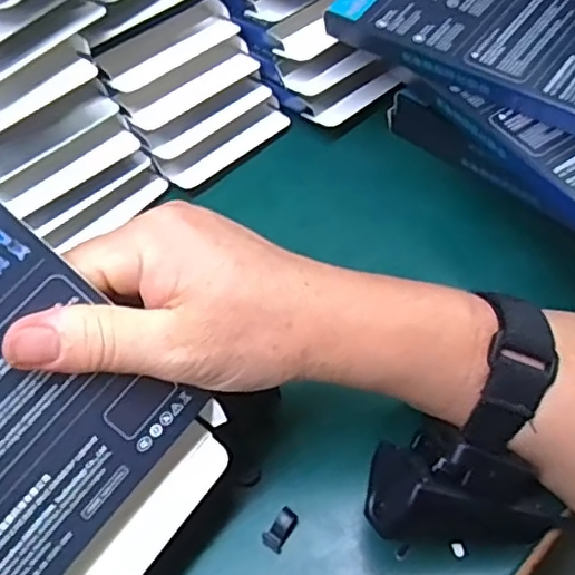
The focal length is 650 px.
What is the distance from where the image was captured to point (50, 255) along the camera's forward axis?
22.4 cm

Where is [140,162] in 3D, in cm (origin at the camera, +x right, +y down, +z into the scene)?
(-9.3, -8.0, 40.6)

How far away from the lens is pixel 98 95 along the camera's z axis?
0.387m

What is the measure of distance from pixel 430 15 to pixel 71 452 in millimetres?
297

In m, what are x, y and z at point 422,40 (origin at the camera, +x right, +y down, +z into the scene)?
(0.075, -0.137, 0.353)

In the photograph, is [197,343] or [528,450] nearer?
[197,343]

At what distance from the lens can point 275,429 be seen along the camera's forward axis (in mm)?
326

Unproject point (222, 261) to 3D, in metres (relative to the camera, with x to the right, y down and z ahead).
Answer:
(-0.023, -0.009, 0.227)

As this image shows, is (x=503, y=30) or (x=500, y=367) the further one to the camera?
(x=503, y=30)

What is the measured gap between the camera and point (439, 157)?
41.4cm

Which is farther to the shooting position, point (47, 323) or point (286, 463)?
point (286, 463)

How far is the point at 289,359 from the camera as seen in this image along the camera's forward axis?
0.232 metres

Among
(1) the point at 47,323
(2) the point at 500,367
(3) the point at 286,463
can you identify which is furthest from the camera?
(3) the point at 286,463

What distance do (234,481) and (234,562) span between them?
3.5cm

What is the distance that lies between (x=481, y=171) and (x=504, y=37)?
0.269ft

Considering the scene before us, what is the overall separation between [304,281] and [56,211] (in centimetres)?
21.0

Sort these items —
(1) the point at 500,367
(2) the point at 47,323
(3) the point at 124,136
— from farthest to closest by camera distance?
(3) the point at 124,136, (1) the point at 500,367, (2) the point at 47,323

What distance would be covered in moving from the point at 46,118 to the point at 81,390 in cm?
21.2

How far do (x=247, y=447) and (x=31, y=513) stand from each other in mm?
117

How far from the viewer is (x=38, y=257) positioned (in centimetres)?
22.2

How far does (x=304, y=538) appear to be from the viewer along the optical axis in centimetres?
30.3

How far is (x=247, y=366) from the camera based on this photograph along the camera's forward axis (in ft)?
0.751

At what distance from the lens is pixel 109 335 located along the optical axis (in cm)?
21.8
